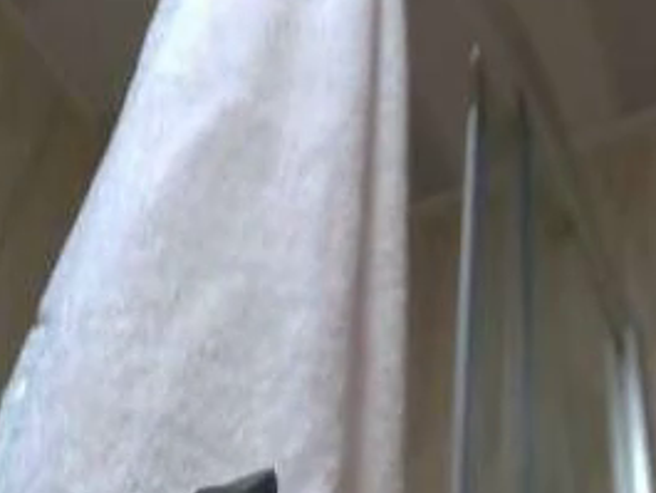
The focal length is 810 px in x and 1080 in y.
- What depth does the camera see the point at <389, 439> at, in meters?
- 0.434 m.
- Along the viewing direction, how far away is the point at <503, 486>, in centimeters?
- 67.1 cm.
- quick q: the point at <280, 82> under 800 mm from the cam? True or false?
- True.
